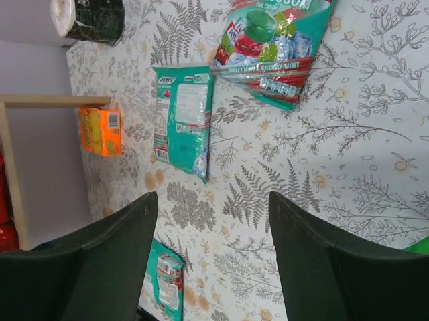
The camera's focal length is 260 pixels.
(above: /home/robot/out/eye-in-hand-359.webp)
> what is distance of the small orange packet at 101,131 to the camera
Roughly 0.577 metres from the viewpoint.
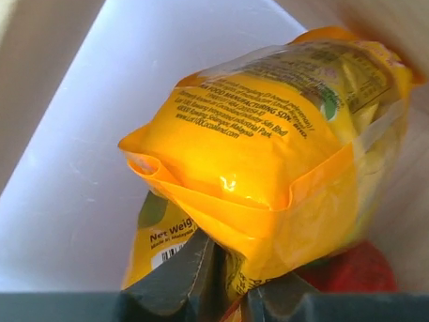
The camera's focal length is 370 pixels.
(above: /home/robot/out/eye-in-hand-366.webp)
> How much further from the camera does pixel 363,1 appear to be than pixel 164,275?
Looks like 0.054 metres.
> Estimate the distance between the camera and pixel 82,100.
The depth is 0.359 metres.
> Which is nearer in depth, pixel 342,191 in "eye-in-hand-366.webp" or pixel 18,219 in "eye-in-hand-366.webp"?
pixel 342,191 in "eye-in-hand-366.webp"
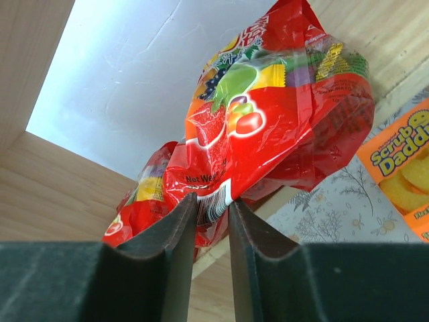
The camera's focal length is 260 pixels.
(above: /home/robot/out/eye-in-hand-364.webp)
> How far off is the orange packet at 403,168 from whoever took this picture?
0.296 metres, roughly.
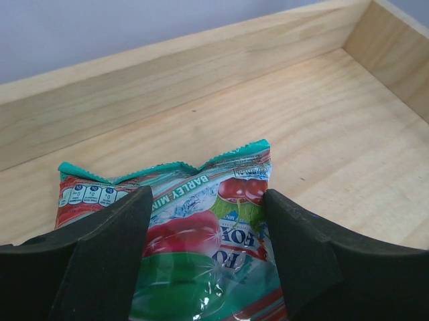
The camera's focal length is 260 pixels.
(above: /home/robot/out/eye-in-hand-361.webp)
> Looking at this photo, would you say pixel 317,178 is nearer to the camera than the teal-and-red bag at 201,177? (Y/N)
N
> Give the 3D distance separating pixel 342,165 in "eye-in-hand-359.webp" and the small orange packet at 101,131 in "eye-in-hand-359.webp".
Estimated: 0.493 metres.
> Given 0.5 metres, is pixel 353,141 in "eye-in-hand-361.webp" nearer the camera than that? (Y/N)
Y
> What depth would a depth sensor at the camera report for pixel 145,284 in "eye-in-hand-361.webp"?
It's about 0.124 metres away.
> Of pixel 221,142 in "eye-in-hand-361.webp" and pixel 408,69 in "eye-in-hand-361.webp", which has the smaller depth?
The nearer one is pixel 221,142 in "eye-in-hand-361.webp".
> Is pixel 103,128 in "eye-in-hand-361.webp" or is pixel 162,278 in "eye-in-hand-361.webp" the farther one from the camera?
The more distant is pixel 103,128 in "eye-in-hand-361.webp".
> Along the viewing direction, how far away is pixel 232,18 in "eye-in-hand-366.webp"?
It's 0.359 metres away.
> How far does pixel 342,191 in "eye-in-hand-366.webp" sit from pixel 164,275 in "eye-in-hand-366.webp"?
Best guess: 0.053 metres.
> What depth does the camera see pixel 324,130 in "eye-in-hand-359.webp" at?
Pixel 324,130 in "eye-in-hand-359.webp" sits about 0.282 metres away.
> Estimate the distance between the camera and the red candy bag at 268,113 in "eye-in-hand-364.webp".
The red candy bag at 268,113 in "eye-in-hand-364.webp" sits about 0.137 metres away.
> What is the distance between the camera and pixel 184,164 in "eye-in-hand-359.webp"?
About 0.421 metres.
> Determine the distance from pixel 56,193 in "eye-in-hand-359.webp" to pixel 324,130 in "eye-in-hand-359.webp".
~0.779 metres
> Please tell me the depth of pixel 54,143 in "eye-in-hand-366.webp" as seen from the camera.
Estimated at 0.370 metres.
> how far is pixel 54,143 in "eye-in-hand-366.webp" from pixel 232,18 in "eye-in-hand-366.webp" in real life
0.211 metres or so.
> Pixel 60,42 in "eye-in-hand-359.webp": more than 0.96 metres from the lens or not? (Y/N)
N
